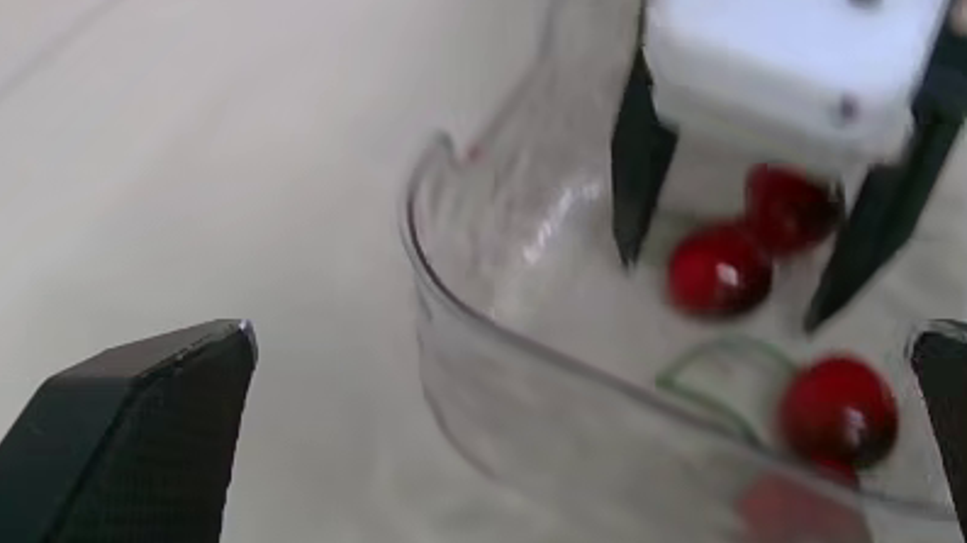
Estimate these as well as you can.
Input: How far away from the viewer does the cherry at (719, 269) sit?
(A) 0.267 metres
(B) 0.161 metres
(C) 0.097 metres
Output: (A)
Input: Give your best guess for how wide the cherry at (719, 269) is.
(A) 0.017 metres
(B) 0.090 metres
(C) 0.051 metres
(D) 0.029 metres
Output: (D)
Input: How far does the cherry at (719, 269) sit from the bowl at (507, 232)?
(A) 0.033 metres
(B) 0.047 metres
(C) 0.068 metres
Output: (C)
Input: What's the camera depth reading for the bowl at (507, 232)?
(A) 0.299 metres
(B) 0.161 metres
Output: (A)
